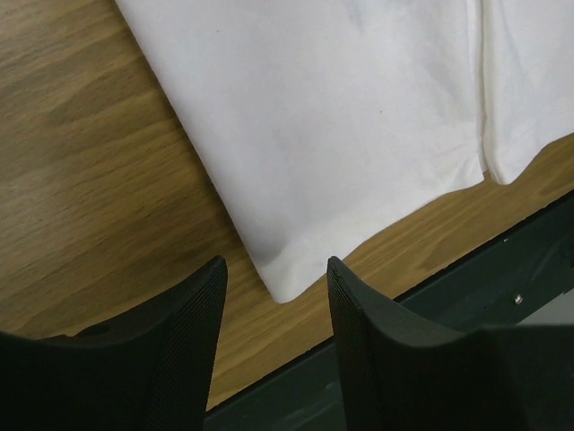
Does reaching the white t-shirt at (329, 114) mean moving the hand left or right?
That's right.
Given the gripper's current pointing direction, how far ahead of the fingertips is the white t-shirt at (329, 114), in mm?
I'd say 45 mm.
